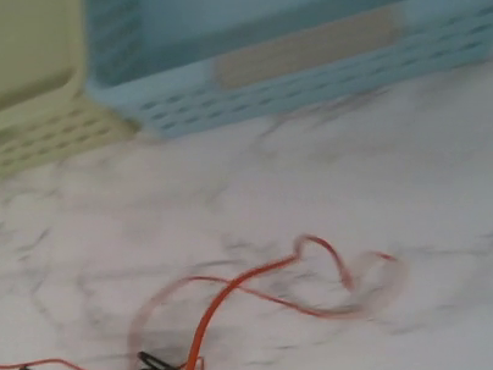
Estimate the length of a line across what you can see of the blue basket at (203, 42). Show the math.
Physical span ≈ 20.3 cm
Edges: (89, 46), (491, 46)
Span in the image = 491 - 89 = 402 px
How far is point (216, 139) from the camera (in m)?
0.30
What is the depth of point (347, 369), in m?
0.26
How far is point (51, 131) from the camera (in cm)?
28.6
